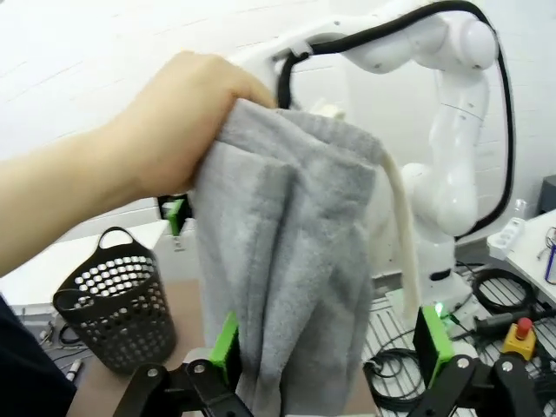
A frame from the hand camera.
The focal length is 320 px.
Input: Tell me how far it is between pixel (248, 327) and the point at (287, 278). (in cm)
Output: Around 2.7 centimetres
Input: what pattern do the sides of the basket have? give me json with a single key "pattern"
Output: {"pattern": "rows of small holes"}
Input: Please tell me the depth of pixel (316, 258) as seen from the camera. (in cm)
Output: Around 10.5 centimetres
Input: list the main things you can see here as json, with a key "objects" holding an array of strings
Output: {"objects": ["person's hand and arm", "gray cloth", "white robot arm", "black basket", "gripper fingers with green pads", "black cables", "red and yellow button"]}
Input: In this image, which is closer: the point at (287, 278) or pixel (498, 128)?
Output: The point at (287, 278)
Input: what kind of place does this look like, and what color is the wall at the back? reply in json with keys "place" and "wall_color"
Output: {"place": "robotics lab or workshop", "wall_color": "white"}
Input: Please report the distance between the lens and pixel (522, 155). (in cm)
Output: Around 179.2 centimetres
